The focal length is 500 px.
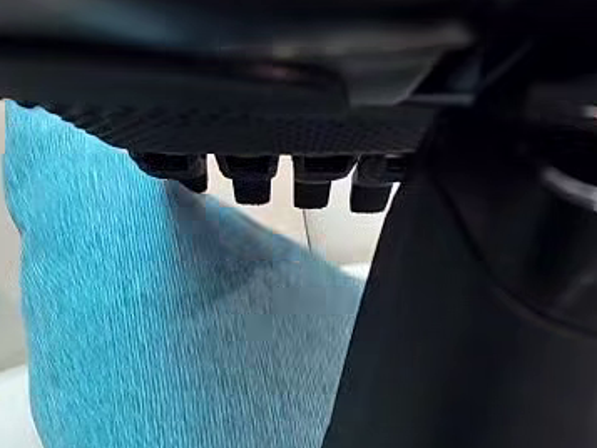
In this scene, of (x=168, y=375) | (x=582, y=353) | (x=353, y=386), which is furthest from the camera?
(x=168, y=375)

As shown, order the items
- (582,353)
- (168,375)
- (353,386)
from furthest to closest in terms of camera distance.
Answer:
(168,375), (353,386), (582,353)

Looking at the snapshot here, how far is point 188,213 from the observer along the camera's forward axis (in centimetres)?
13.7

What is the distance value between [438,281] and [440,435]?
16mm

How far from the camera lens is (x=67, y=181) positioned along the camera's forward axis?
5.47 inches

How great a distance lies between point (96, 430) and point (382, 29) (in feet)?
0.36

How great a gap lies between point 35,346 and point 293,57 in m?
0.12

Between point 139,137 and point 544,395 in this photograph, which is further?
point 139,137

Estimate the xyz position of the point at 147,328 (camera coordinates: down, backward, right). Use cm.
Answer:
(2.7, -12.5, -3.9)

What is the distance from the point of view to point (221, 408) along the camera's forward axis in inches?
4.62

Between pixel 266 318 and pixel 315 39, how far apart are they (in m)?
0.09

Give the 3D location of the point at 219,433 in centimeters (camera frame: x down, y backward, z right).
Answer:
(5.0, -11.4, -1.9)

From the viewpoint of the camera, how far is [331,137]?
0.07 meters

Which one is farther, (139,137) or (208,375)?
(208,375)

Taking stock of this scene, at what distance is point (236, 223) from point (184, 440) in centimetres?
6.1

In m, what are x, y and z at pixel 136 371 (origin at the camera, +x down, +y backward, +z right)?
(0.036, -0.119, -0.040)

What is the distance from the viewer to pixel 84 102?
2.42 inches

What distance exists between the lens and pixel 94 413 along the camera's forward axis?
117mm

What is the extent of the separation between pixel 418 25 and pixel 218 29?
1.9cm

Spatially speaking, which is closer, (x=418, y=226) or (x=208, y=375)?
(x=418, y=226)

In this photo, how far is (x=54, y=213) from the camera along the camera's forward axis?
5.44 inches

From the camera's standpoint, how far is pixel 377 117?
0.06 m

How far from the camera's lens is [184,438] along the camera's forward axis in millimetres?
113
